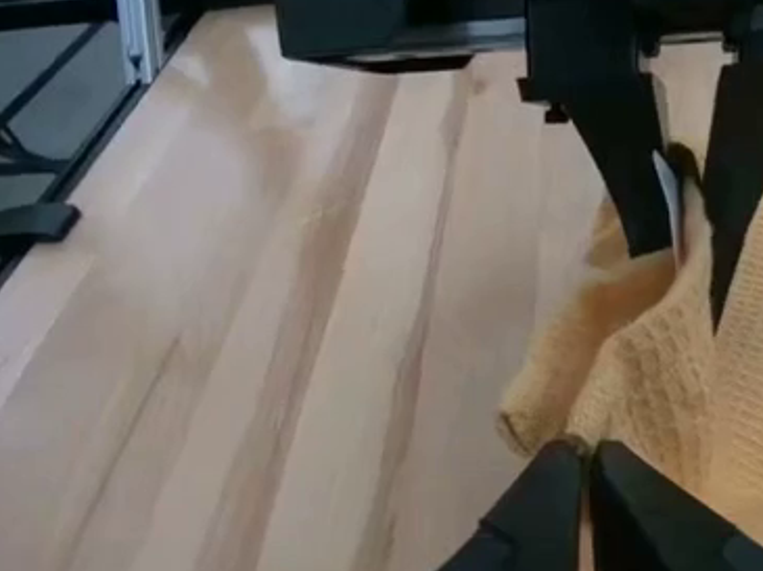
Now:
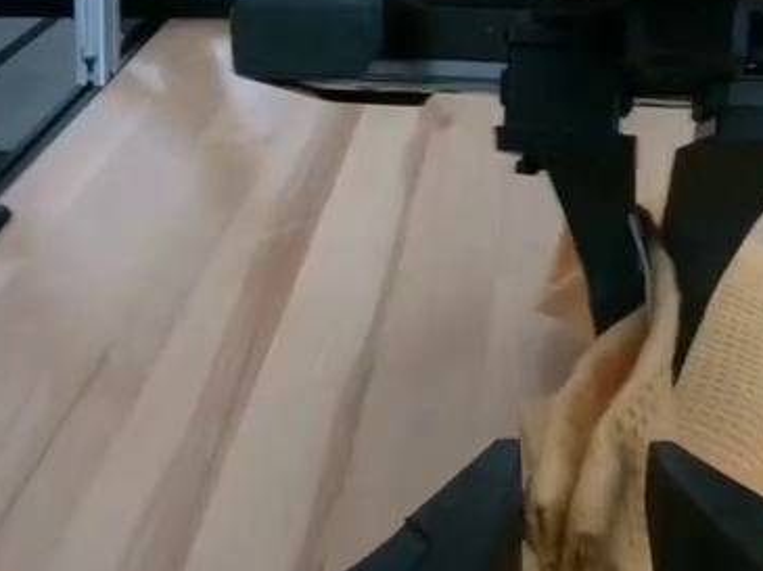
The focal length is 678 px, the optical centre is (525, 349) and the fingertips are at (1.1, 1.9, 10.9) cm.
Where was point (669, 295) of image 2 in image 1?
[702, 229]
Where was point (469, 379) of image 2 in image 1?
[520, 337]
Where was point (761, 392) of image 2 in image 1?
out of view
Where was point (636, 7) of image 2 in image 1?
out of view
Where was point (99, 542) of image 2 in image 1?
[187, 512]
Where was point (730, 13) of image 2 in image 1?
out of view
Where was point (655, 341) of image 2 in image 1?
[685, 273]
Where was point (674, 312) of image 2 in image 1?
[706, 244]
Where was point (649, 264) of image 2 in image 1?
[677, 198]
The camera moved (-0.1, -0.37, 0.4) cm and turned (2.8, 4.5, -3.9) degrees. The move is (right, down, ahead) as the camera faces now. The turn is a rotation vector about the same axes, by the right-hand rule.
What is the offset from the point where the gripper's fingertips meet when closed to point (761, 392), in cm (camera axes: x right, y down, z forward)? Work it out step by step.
Match in image 1: out of view, so can't triangulate
Estimated depth ≈ 22.2 cm
Right of the camera = (x − centre x) × depth / focal length = (761 − 525) × 22.2 / 678 = 7.7 cm
Down from the camera = (y − centre y) × depth / focal length = (392 − 349) × 22.2 / 678 = 1.4 cm
Offset = (right, down, depth) − fingertips = (7.7, 1.4, 22.2) − (1.1, 1.9, 10.9) = (6.6, -0.5, 11.3) cm
Between the fingers? no
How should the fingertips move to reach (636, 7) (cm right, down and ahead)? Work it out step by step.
Match in image 1: out of view, so can't triangulate
Estimated depth ≈ 13.1 cm
Right of the camera = (x − centre x) × depth / focal length = (636 − 525) × 13.1 / 678 = 2.1 cm
Down from the camera = (y − centre y) × depth / focal length = (7 − 349) × 13.1 / 678 = -6.6 cm
Offset = (right, down, depth) − fingertips = (2.1, -6.6, 13.1) − (1.1, 1.9, 10.9) = (1.0, -8.5, 2.2) cm
Between the fingers? no
